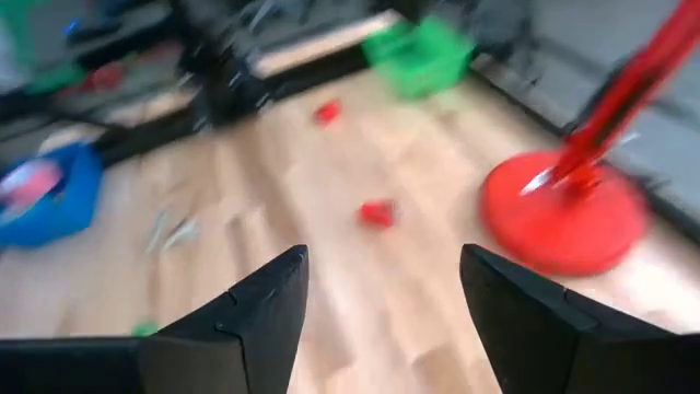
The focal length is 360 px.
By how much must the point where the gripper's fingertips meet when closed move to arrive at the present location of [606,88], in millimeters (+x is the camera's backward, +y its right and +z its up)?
(-162, 183, 103)

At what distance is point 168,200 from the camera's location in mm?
497

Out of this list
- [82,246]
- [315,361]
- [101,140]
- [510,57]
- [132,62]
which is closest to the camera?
[315,361]

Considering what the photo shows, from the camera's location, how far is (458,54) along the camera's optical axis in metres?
0.51

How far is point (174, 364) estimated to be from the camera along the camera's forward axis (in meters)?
0.04

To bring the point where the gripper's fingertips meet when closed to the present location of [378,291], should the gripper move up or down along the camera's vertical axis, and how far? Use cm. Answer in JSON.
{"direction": "down", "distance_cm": 7.4}

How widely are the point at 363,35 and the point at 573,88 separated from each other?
62.08 inches

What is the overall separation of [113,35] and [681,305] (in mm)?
1126

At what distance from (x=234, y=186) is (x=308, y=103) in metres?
0.20

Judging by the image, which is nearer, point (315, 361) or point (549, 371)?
point (549, 371)

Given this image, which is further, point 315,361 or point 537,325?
point 315,361

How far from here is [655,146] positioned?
4.814ft

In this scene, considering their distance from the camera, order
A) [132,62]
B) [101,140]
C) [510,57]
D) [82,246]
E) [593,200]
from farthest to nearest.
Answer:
[510,57]
[132,62]
[101,140]
[82,246]
[593,200]

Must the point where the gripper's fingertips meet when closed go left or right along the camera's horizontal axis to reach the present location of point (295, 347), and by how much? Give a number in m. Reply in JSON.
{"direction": "left", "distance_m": 0.026}

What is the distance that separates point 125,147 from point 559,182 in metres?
0.62

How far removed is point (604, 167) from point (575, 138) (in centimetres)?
9.9

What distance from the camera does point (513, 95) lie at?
488 mm

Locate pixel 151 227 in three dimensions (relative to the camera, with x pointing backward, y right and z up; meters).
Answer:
(-0.468, -0.273, -0.039)

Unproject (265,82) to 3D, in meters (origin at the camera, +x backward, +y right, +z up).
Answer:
(-0.631, -0.163, 0.206)

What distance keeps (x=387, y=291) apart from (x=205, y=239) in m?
0.24

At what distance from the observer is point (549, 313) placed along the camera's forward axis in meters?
0.07

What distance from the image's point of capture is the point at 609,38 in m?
2.05

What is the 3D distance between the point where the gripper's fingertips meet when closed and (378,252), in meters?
0.27

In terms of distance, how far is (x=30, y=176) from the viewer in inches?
18.28

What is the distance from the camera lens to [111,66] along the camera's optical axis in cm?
89.3

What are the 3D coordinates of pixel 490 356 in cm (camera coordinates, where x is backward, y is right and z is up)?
(-9.0, 3.4, -4.0)

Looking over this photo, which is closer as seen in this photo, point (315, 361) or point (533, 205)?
point (315, 361)
